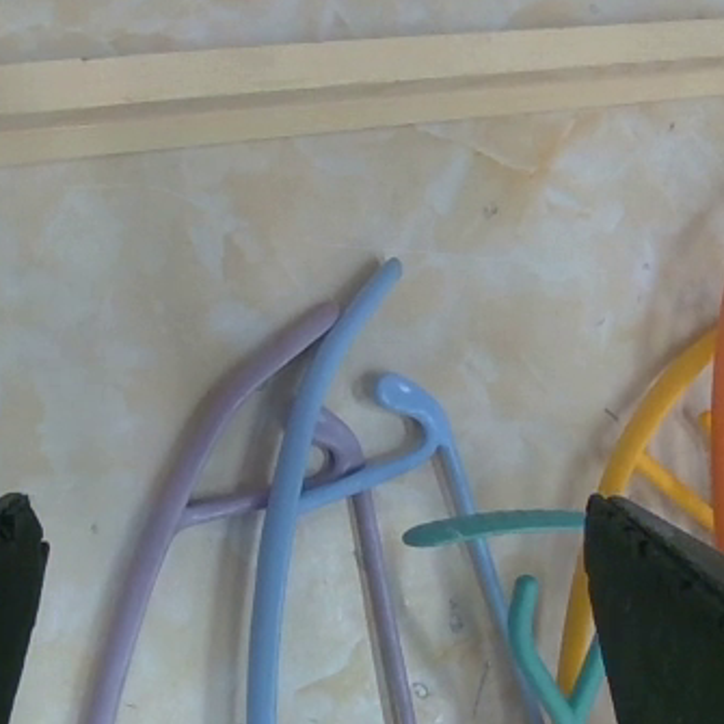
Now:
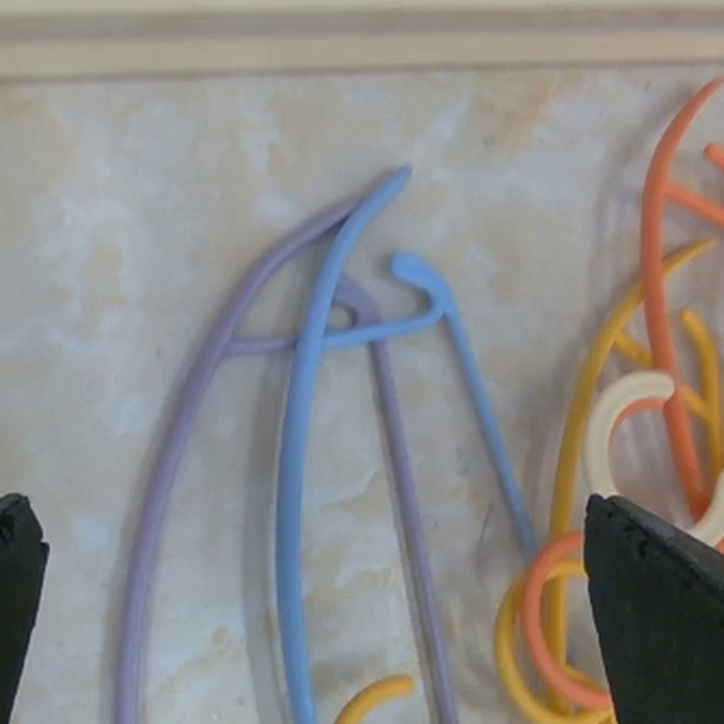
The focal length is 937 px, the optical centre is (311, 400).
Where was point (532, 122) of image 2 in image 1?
[541, 182]
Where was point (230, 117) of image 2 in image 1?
[173, 204]
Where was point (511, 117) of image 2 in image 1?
[515, 178]
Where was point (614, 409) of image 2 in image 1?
hidden
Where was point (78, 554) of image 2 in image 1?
out of view
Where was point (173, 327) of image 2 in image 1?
[112, 491]
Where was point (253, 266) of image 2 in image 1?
[209, 402]
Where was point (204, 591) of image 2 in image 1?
out of view
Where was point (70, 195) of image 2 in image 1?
out of view
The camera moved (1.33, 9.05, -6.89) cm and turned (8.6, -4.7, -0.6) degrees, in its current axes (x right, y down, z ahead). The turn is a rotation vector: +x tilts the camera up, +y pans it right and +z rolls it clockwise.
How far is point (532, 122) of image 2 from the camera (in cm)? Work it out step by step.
Same point in image 1: (541, 182)
Lens distortion: small
With the camera's turn undone = (541, 182) rotated by (-8.6, 4.7, 0.6) degrees = (620, 326)
Parallax in y = 326 - 122 = 204 px
Pixels from centre = 326 - 400 = -74 px
Depth = (focal length * move down - pixels from centre * move ahead) / parallax = (937 * 9.05 - (-74) * (-6.89)) / 204 = (8479.85 - 509.86) / 204 = 7969.99 / 204 = 39.1 cm
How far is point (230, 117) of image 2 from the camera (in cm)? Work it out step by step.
Same point in image 1: (173, 204)
Lens distortion: small
With the camera's turn undone = (173, 204) rotated by (-8.6, 4.7, 0.6) degrees = (254, 347)
Parallax in y = 347 - 117 = 230 px
Pixels from centre = 347 - 400 = -53 px
Depth = (focal length * move down - pixels from centre * move ahead) / parallax = (937 * 9.05 - (-53) * (-6.89)) / 230 = (8479.85 - 365.17) / 230 = 8114.68 / 230 = 35.3 cm
